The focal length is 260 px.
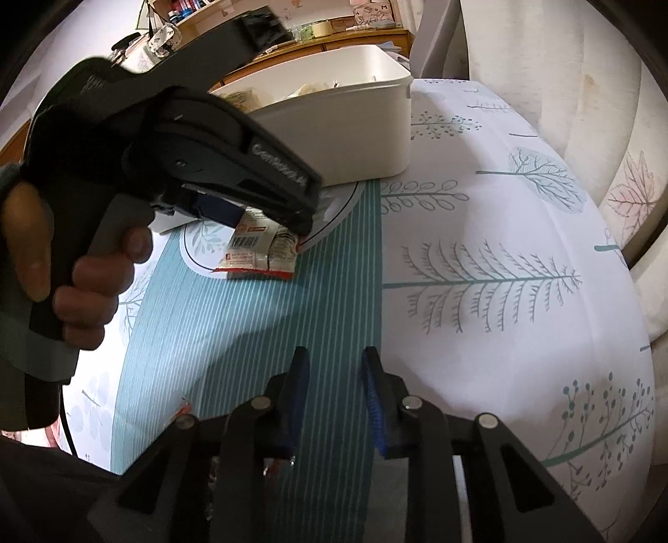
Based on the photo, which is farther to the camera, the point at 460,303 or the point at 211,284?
the point at 211,284

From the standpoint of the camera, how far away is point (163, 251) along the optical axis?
23.6cm

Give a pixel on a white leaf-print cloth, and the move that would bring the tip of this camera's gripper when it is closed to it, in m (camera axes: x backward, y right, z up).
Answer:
[501,272], offset (-0.009, 0.105, 0.046)

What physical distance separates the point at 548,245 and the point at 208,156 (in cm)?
20.9

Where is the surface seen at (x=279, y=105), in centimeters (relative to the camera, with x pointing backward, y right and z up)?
(-13.3, -3.7, 11.9)

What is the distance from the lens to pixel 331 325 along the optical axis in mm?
150

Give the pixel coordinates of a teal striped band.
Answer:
(250, 334)

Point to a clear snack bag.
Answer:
(183, 411)

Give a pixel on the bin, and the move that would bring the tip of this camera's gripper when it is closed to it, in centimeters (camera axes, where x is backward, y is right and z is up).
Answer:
[346,133], offset (-2.7, 0.7, 14.5)

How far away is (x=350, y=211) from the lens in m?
0.19

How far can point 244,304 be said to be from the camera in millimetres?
172

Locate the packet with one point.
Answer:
[261,250]

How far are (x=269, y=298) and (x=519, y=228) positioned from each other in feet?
0.62

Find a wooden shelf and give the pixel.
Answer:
[334,37]

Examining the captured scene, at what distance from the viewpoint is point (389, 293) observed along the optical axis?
0.15m

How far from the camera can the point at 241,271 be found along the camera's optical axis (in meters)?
0.17

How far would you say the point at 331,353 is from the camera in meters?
0.14

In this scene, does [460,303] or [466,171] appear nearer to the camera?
[460,303]

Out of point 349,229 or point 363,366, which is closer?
point 363,366

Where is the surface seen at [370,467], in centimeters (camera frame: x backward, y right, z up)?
(-10.6, 1.8, -9.1)

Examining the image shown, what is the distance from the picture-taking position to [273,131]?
15.2cm

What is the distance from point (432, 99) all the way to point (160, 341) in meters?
0.44

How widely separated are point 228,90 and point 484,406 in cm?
48.4
